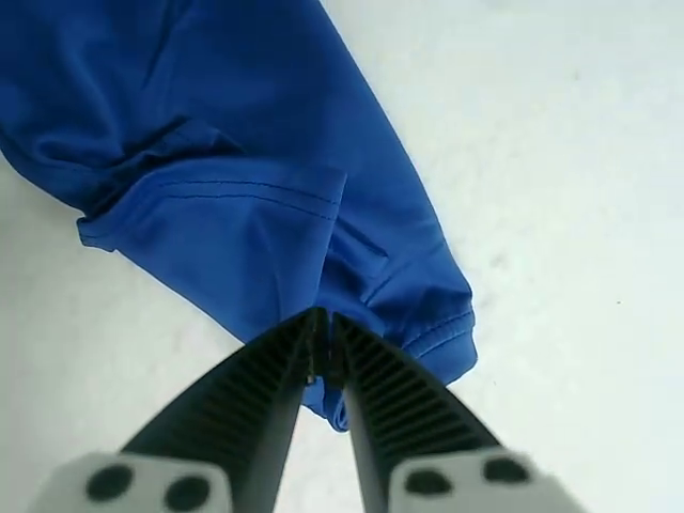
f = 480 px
Please report the distance between the lens and the surface at (74,99). (Unit: centimetres) Roughly is fine.
Answer:
19 cm
What distance is there between the surface at (382,250) and the surface at (74,99) in centimetres? Roughly is fine.
Answer:
14 cm
The surface at (382,250): less than 43 cm from camera?
Answer:
yes
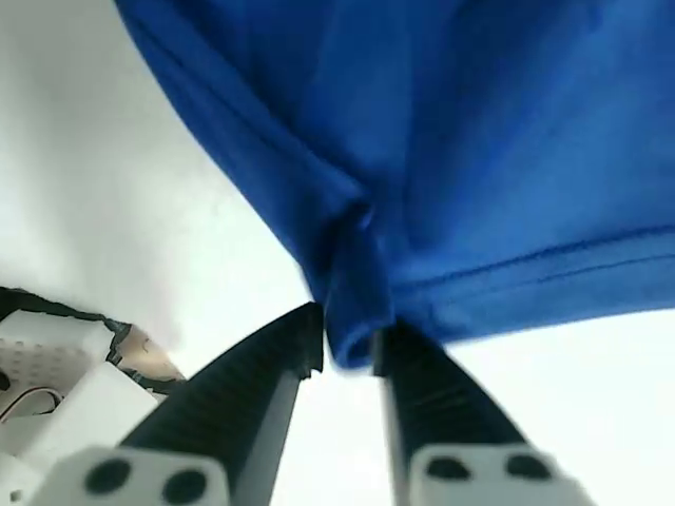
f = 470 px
Please report the distance between the lens and the surface at (474,347). (Unit: centimetres) Roughly is fine.
Answer:
19 cm
What distance is there between the surface at (381,168) and the surface at (150,267) in centimetres? Roughly is fine.
Answer:
11 cm
The surface at (104,191): less than 33 cm from camera?
Answer:
yes
